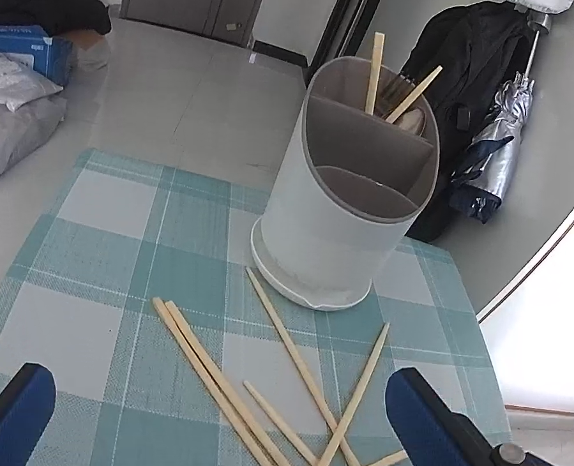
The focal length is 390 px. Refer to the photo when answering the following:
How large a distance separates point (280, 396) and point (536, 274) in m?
0.403

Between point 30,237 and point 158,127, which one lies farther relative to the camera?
point 158,127

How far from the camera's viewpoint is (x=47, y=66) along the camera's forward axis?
38.54 inches

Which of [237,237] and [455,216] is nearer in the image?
[237,237]

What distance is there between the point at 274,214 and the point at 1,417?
246mm

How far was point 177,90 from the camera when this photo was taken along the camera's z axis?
4.891 ft

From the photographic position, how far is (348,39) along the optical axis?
0.929 m

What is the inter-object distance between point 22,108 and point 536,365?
4.365 ft

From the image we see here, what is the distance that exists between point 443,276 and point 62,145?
3.359 ft

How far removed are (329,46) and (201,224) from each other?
199.2cm

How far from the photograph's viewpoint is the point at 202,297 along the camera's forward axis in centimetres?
27.9

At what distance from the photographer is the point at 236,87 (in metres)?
1.714

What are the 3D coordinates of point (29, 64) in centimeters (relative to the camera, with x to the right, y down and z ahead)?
(-76.9, -55.2, 95.0)

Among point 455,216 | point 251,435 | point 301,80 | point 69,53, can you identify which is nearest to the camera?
point 251,435

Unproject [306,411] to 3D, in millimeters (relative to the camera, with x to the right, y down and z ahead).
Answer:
(16, 117, 243)

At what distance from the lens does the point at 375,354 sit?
0.979 ft

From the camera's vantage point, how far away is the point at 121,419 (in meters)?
0.188

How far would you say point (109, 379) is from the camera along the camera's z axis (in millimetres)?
203

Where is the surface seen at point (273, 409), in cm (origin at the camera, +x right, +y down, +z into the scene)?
(-0.6, 11.1, 23.2)

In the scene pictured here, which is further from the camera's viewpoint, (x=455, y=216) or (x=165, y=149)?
(x=165, y=149)

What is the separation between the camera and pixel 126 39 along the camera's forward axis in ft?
5.877

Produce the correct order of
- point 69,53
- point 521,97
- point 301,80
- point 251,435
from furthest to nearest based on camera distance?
point 301,80
point 69,53
point 521,97
point 251,435

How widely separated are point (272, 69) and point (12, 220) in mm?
1728
